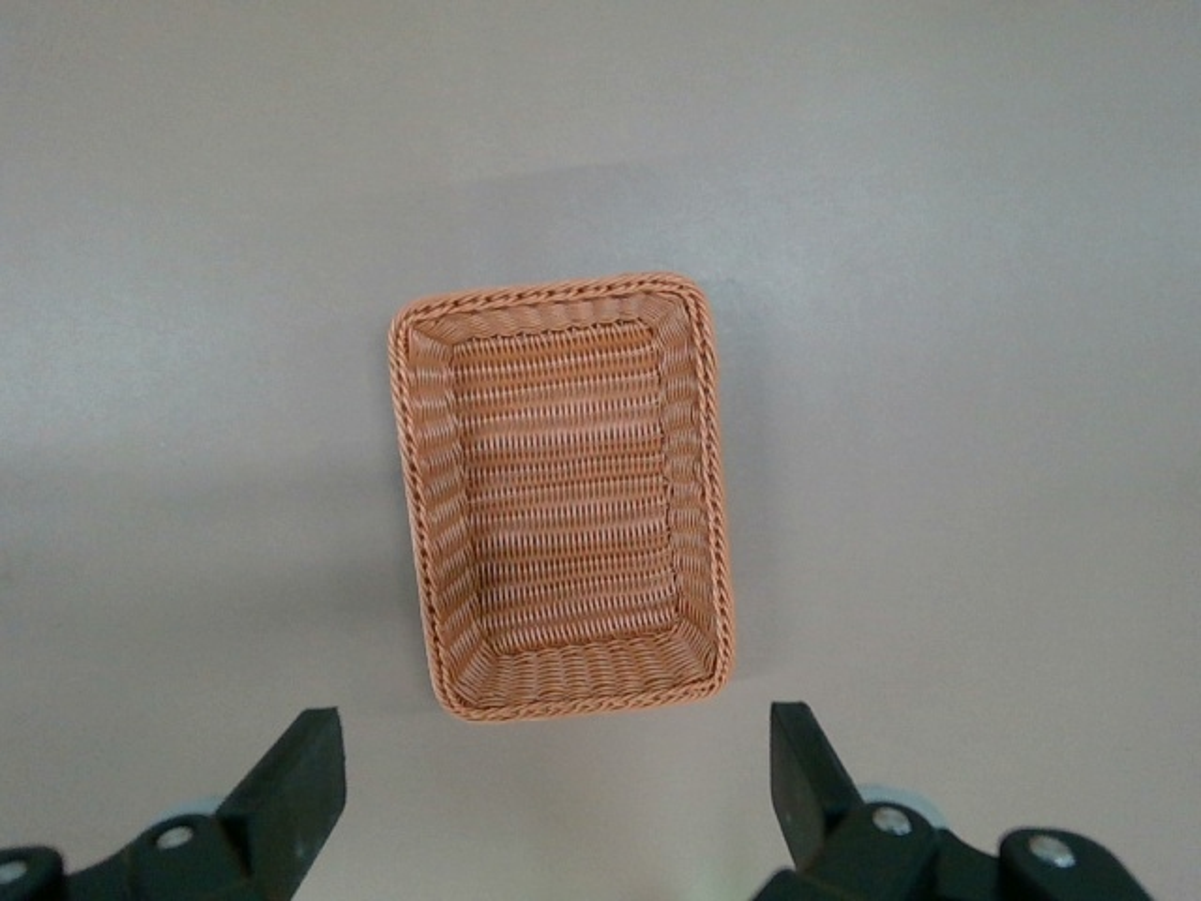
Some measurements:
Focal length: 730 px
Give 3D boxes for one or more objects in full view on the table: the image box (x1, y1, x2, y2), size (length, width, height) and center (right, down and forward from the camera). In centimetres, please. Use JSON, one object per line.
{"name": "brown wicker basket", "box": [390, 274, 734, 721], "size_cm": [34.2, 24.2, 6.1], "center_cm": [-2.7, 4.2, 59.5]}

